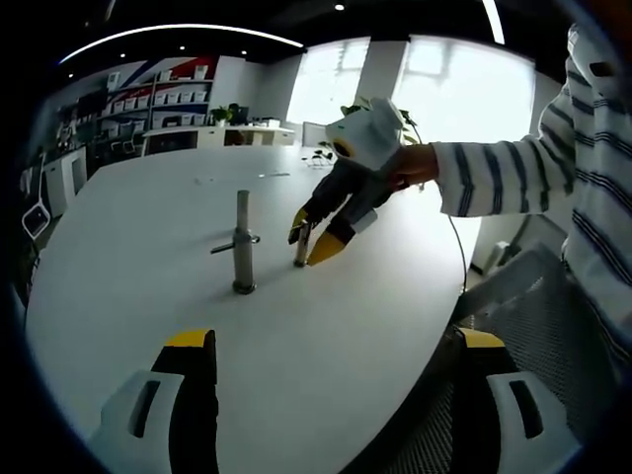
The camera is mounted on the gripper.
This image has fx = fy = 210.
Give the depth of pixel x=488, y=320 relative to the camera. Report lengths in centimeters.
around 21.7 cm
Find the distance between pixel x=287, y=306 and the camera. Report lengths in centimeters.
around 21.1 cm
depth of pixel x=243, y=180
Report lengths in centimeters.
around 51.2 cm
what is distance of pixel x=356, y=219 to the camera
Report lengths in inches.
around 9.2 in
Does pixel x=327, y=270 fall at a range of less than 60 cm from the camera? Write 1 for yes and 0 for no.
1
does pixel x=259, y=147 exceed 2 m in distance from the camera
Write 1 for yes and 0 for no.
0
